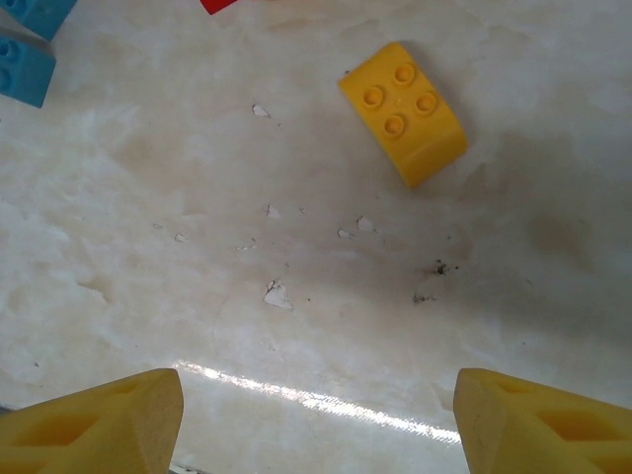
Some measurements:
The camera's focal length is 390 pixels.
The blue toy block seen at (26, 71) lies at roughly 22.3 cm from the camera.
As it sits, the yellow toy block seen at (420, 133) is 2.2 cm tall.
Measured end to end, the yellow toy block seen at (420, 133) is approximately 5.9 cm.
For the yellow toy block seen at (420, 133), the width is 3.2 cm.
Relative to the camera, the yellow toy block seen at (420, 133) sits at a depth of 16.6 cm.
